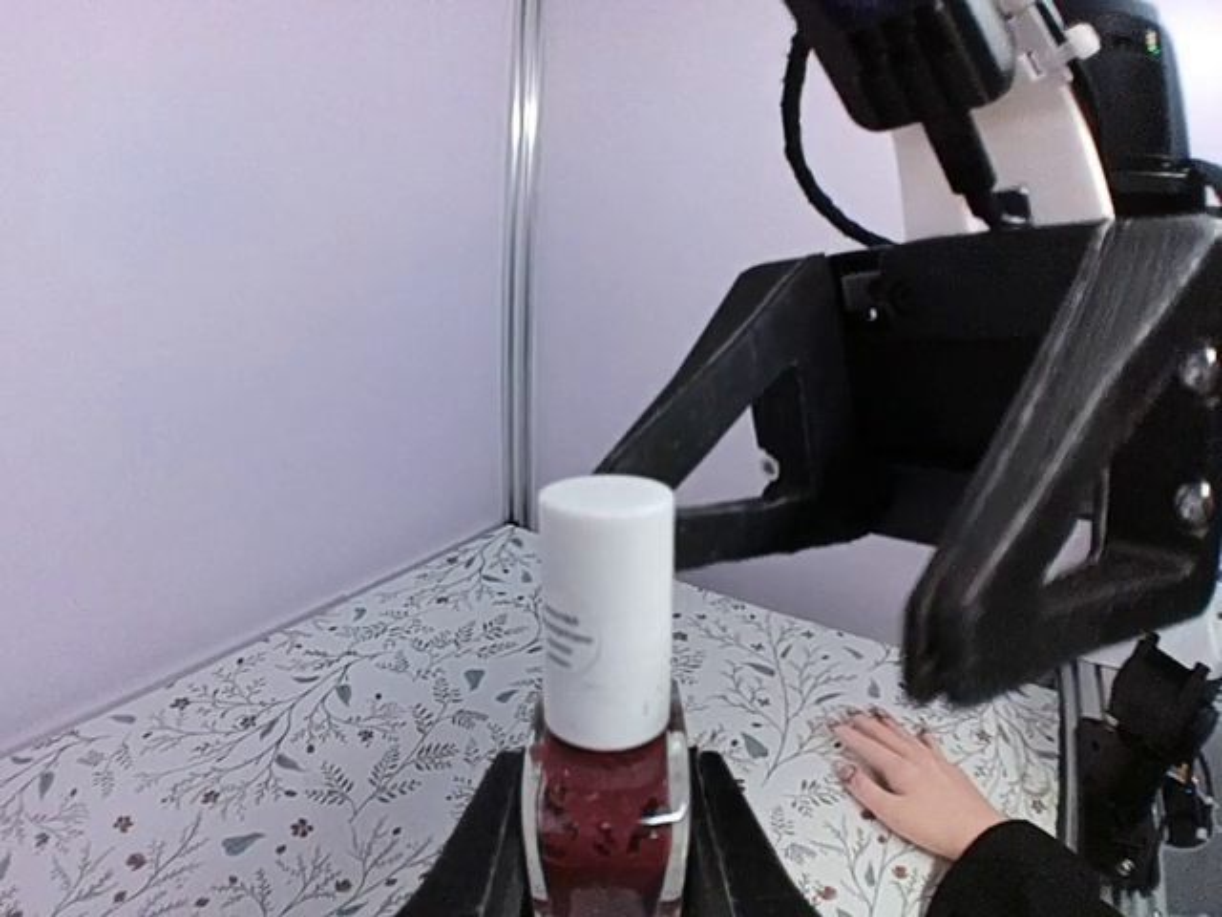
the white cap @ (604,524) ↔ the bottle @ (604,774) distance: 2.9 cm
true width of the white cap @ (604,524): 1.4 cm
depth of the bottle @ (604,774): 6.8 cm
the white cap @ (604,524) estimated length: 3.2 cm
